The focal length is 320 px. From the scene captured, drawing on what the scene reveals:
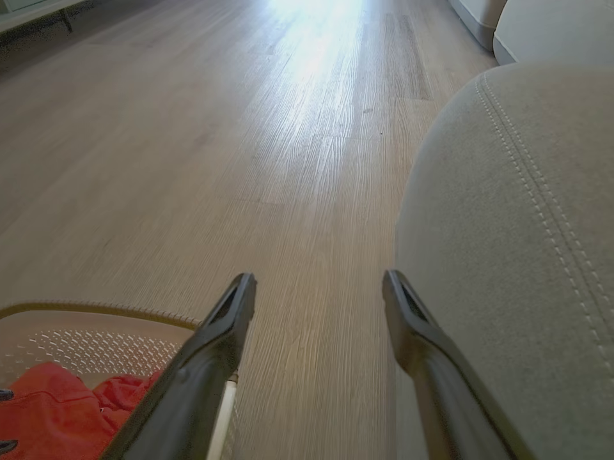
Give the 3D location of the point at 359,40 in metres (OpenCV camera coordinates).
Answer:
(0.228, -0.827, 1.364)

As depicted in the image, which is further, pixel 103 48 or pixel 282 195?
pixel 103 48

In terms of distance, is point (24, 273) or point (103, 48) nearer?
point (24, 273)

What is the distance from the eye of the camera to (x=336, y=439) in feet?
1.232

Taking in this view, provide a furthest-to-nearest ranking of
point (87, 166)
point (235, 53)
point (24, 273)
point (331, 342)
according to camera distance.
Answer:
point (235, 53) → point (87, 166) → point (24, 273) → point (331, 342)

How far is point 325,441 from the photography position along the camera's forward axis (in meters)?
0.374

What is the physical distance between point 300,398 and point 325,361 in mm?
58

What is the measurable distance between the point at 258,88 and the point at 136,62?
1.759 feet

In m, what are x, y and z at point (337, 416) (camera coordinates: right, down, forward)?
(0.038, 0.233, 0.392)

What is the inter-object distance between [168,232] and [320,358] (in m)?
0.361

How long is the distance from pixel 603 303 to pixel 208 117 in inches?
36.38

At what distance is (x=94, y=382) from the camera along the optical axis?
0.364 m

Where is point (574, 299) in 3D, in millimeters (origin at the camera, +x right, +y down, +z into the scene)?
(122, 32, 138)

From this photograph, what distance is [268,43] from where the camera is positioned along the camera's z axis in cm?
133.3

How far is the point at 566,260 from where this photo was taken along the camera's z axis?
150 millimetres

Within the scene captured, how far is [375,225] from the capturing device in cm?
60.9

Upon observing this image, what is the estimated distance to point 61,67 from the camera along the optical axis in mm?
1151

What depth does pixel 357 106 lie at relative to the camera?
94.3 centimetres

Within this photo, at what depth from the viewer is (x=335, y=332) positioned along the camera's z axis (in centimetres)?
46.4

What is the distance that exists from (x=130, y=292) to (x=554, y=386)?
0.542 metres

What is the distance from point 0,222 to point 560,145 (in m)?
0.879

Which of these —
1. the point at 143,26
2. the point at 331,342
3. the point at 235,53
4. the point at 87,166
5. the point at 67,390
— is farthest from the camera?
the point at 143,26

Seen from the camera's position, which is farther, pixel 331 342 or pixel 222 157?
pixel 222 157
